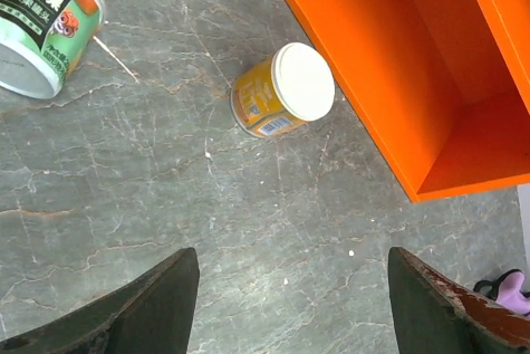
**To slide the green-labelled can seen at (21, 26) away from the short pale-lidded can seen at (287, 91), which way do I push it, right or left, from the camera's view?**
left

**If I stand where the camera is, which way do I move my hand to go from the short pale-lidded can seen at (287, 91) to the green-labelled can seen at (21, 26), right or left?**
left

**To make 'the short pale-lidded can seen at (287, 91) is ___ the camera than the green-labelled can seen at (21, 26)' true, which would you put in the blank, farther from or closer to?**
farther from

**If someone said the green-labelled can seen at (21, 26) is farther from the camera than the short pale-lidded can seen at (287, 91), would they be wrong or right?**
wrong

